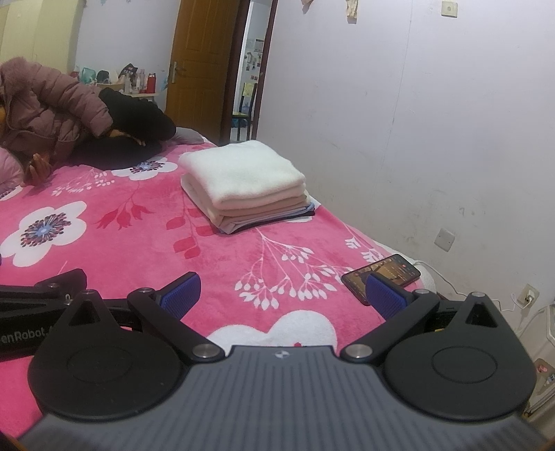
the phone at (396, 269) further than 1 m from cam Nope.
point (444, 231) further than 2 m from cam Nope.
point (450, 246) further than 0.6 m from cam Yep.
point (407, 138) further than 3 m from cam Nope.
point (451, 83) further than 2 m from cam Nope.
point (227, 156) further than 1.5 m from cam Nope.
